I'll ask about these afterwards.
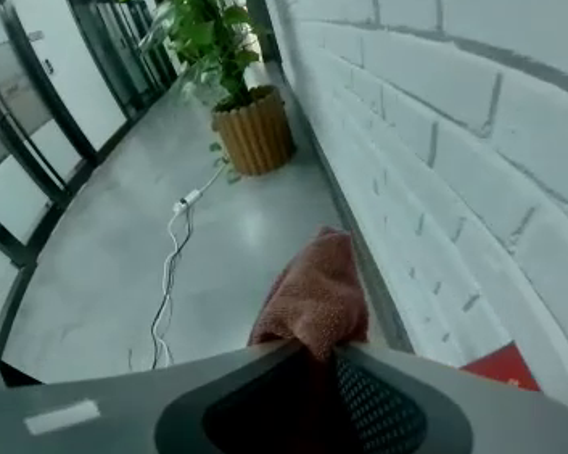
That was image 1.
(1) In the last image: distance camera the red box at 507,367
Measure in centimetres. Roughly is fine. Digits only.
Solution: 7
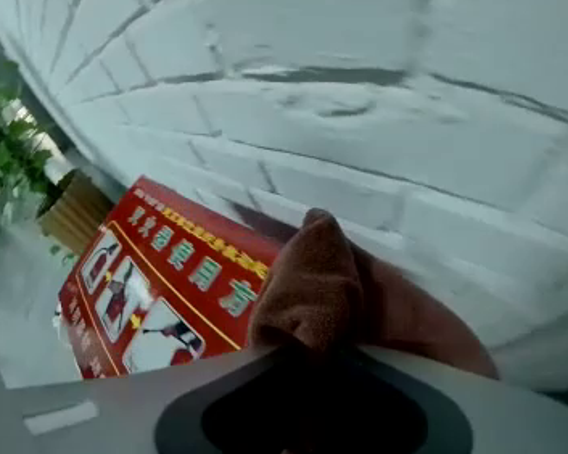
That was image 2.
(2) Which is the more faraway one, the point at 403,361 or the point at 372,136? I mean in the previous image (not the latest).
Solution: point at 372,136
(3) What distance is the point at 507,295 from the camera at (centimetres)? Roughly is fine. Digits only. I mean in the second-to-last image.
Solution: 14
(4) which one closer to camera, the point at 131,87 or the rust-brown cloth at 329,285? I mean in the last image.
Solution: rust-brown cloth at 329,285
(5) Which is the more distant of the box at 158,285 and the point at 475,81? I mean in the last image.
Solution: box at 158,285
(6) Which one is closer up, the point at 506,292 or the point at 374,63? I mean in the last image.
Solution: point at 374,63
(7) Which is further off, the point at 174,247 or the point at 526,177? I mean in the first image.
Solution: point at 174,247
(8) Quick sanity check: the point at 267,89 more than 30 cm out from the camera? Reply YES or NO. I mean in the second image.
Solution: NO
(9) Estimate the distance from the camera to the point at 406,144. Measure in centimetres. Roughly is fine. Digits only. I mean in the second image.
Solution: 10
